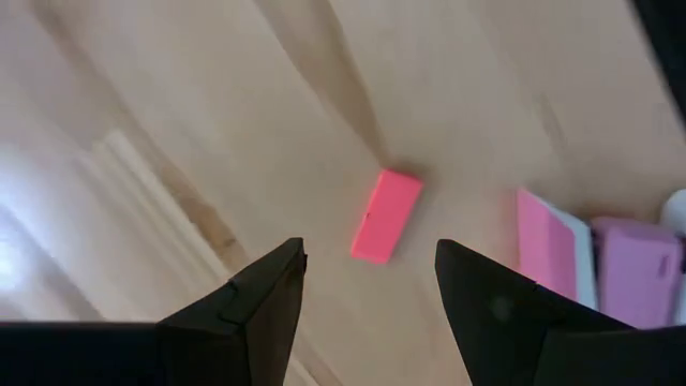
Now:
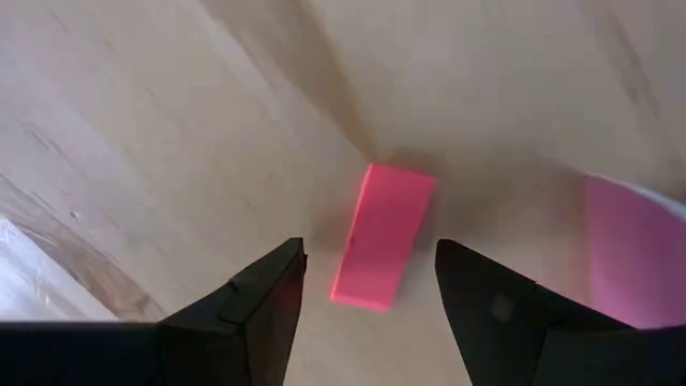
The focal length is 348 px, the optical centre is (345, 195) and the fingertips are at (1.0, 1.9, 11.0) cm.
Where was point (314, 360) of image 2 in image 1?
[331, 296]
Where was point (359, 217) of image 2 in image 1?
[373, 203]
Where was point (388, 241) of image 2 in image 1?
[391, 217]
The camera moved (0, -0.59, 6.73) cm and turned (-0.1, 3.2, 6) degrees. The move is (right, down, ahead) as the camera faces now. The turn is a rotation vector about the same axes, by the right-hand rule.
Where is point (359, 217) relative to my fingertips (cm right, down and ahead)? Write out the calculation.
Match in image 1: (373, 203)
Lens distortion: small, but the point shifts too little to triangulate reliably
Depth ≈ 11.2 cm
Right of the camera = (x - centre x) · depth / focal length = (359 - 345) · 11.2 / 348 = 0.5 cm
Down from the camera = (y - centre y) · depth / focal length = (217 - 195) · 11.2 / 348 = 0.7 cm
From the fingertips = (right, down, depth) - fingertips = (0.5, 0.7, 11.2) - (1.0, 1.9, 11.0) = (-0.5, -1.2, 0.2) cm
Between the fingers? maybe
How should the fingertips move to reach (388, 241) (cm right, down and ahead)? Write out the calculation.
Match in image 1: (391, 217)
Lens distortion: small
With the camera's turn undone = (391, 217) rotated by (0.1, -3.2, -6) degrees = (373, 212)
Shift in y = 212 - 241 = -29 px
Pixels from centre = 212 - 195 = 17 px
Depth = (focal length · move down - pixels from centre · move ahead) / shift = (348 · (-0.59) - 17 · 6.73) / (-29) = (-205.32 - 114.41) / (-29) = -319.73 / (-29) = 11.0 cm
Right of the camera = (x - centre x) · depth / focal length = (388 - 345) · 11.0 / 348 = 1.4 cm
Down from the camera = (y - centre y) · depth / focal length = (241 - 195) · 11.0 / 348 = 1.5 cm
From the fingertips = (right, down, depth) - fingertips = (1.4, 1.5, 11.0) - (1.0, 1.9, 11.0) = (0.4, -0.4, 0.0) cm
Between the fingers? yes
